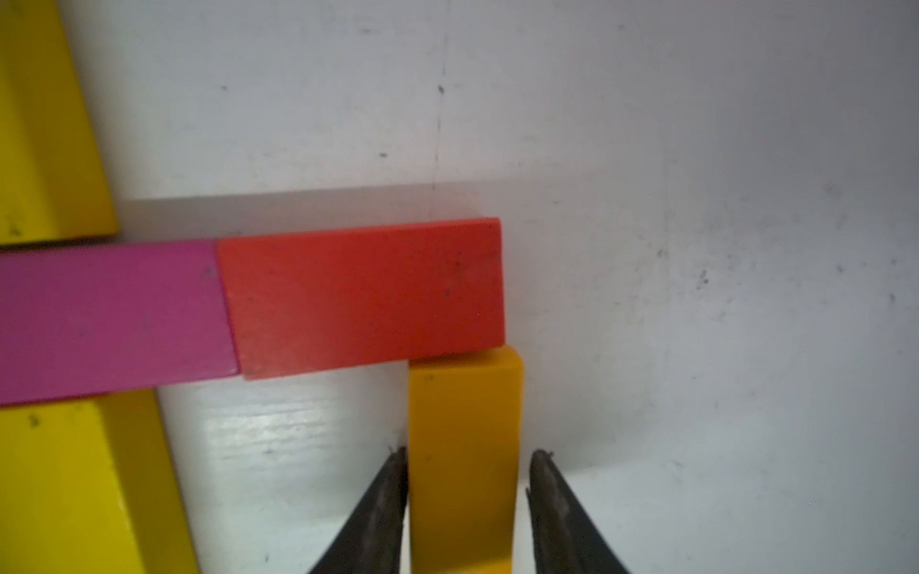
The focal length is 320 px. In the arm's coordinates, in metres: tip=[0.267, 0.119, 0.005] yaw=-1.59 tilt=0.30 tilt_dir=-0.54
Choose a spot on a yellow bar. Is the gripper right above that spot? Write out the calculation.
Yellow bar: at (91, 505)
Spot straight below the gripper: (475, 472)
Error right in the image: about -0.086 m
Error up in the image: about 0.012 m (measured parallel to the ground, though from here the point appears below the landing spot)
Image right, in the arm's axes = (cos(yaw), sin(yaw)) = (cos(-1.59), sin(-1.59)) = (-0.019, -1.000)
Image up, in the arm's axes = (-sin(yaw), cos(yaw)) = (1.000, -0.019)
Move = error right * image right + error up * image up = -0.086 * (-0.019, -1.000) + 0.012 * (1.000, -0.019) = (0.014, 0.086) m
Goal = tip + move = (0.267, 0.119) + (0.014, 0.086) = (0.281, 0.205) m
Distance to move = sqrt(0.014^2 + 0.086^2) = 0.087 m
Lined up (within 0.02 m)? 0.087 >= 0.02, so no
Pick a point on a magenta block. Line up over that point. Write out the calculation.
Magenta block: at (113, 315)
Spot straight below the gripper: (475, 472)
Error right in the image: about -0.073 m
Error up in the image: about 0.052 m
Image right, in the arm's axes = (cos(yaw), sin(yaw)) = (cos(-1.59), sin(-1.59)) = (-0.019, -1.000)
Image up, in the arm's axes = (-sin(yaw), cos(yaw)) = (1.000, -0.019)
Move = error right * image right + error up * image up = -0.073 * (-0.019, -1.000) + 0.052 * (1.000, -0.019) = (0.053, 0.072) m
Goal = tip + move = (0.267, 0.119) + (0.053, 0.072) = (0.320, 0.191) m
Distance to move = sqrt(0.053^2 + 0.072^2) = 0.089 m
Lined up before the move (within 0.02 m)? 0.089 >= 0.02, so no
